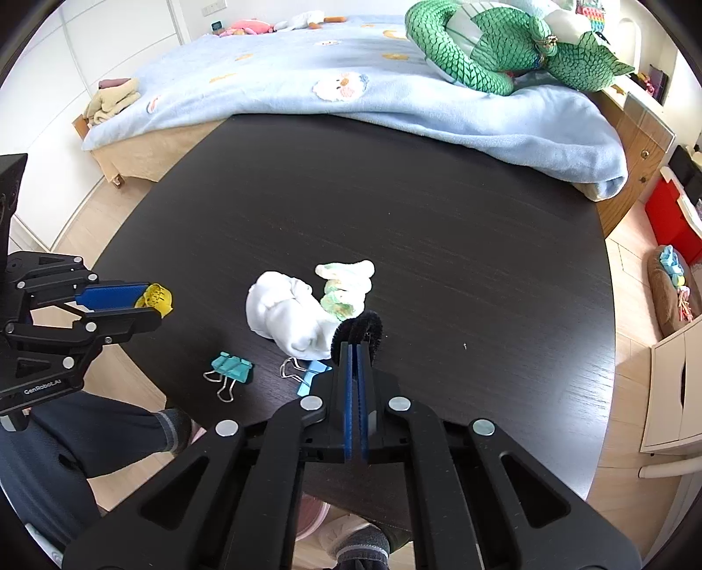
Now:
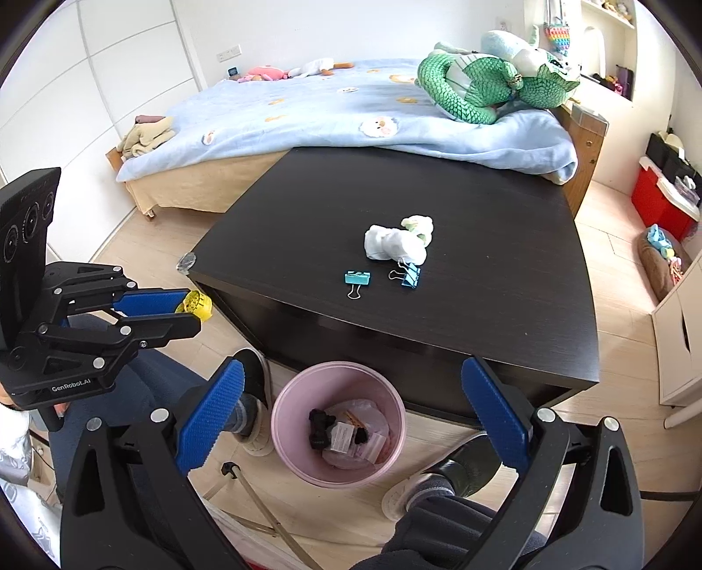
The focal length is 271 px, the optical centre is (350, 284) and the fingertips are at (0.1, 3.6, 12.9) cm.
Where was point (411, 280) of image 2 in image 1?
[304, 390]
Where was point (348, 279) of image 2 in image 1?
[219, 367]
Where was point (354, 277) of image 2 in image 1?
[228, 365]
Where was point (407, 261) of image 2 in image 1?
[302, 357]
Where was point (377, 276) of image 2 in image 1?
[265, 366]
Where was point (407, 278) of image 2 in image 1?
[302, 386]
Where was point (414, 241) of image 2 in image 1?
[318, 323]
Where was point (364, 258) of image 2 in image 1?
[249, 330]
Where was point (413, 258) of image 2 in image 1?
[313, 352]
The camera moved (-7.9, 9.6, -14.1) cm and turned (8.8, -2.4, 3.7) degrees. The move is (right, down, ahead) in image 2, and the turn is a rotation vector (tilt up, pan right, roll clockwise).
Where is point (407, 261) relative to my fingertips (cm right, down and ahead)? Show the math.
In image 1: (302, 357)
Lens distortion: small
Corrected for the turn = (302, 357) rotated by (-8.8, 2.4, -3.7) degrees = (318, 406)
Parallax in y = 406 - 261 = 145 px
Pixels from centre = 406 - 284 = 122 px
Depth = (focal length * move down - pixels from centre * move ahead) / parallax = (271 * 9.6 - 122 * (-14.1)) / 145 = (2601.6 - (-1720.2)) / 145 = 4321.8 / 145 = 29.8 cm
Right of the camera = (x - centre x) * depth / focal length = (407 - 350) * 29.8 / 271 = 6.3 cm
Down from the camera = (y - centre y) * depth / focal length = (261 - 284) * 29.8 / 271 = -2.5 cm
Offset = (right, down, depth) - fingertips = (6.3, -2.5, 29.8) - (0.1, 3.6, 12.9) = (6.2, -6.1, 16.9) cm
Would closing now pinch that exact spot? no
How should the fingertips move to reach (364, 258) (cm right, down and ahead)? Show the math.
In image 1: (249, 330)
Lens distortion: small
Corrected for the turn = (249, 330) rotated by (-8.8, 2.4, -3.7) degrees = (263, 380)
Parallax in y = 380 - 258 = 122 px
Pixels from centre = 380 - 284 = 96 px
Depth = (focal length * move down - pixels from centre * move ahead) / parallax = (271 * 9.6 - 96 * (-14.1)) / 122 = (2601.6 - (-1353.6)) / 122 = 3955.2 / 122 = 32.4 cm
Right of the camera = (x - centre x) * depth / focal length = (364 - 350) * 32.4 / 271 = 1.7 cm
Down from the camera = (y - centre y) * depth / focal length = (258 - 284) * 32.4 / 271 = -3.1 cm
Offset = (right, down, depth) - fingertips = (1.7, -3.1, 32.4) - (0.1, 3.6, 12.9) = (1.6, -6.7, 19.5) cm
Would closing now pinch that exact spot? no
